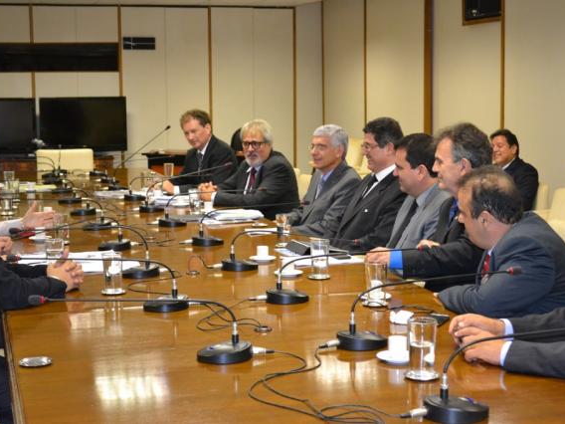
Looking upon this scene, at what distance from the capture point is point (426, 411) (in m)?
2.00

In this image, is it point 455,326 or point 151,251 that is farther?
point 151,251

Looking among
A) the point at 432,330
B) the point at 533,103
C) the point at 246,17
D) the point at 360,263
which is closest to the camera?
the point at 432,330

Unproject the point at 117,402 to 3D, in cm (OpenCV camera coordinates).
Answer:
(-39, 45, 217)

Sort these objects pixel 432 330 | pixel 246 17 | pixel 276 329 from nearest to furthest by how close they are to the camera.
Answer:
pixel 432 330 < pixel 276 329 < pixel 246 17

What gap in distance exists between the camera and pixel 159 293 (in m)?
3.45

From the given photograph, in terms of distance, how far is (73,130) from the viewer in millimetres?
12909

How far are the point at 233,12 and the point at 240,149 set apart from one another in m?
2.66

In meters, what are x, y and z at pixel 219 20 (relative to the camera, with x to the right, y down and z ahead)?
(-0.94, -2.84, 13.70)

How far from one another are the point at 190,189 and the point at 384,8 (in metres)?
5.26

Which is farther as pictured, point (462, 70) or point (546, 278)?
point (462, 70)

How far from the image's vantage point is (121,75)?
13.4m

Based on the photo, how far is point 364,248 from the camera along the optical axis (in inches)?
194

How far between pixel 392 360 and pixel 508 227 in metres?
0.96

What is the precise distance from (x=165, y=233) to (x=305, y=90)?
9.28 metres

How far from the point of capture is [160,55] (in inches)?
532

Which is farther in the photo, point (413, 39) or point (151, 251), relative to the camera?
point (413, 39)

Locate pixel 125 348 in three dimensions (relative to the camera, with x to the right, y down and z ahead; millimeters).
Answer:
(-452, 395, 2662)

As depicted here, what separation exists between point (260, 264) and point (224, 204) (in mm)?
2912

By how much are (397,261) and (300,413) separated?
1.83m

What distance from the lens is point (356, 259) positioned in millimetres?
4161

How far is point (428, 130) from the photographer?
417 inches

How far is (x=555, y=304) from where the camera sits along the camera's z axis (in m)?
3.08
